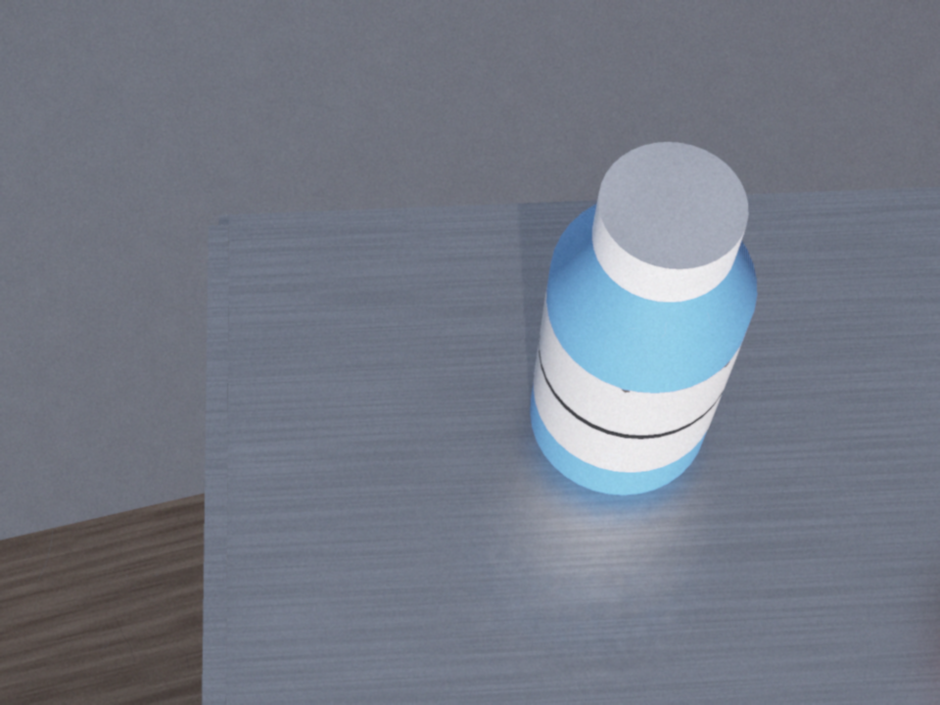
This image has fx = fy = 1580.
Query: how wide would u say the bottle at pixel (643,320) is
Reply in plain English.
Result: About 4.3 centimetres across.
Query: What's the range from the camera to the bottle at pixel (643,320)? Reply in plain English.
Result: About 32.5 centimetres from the camera.
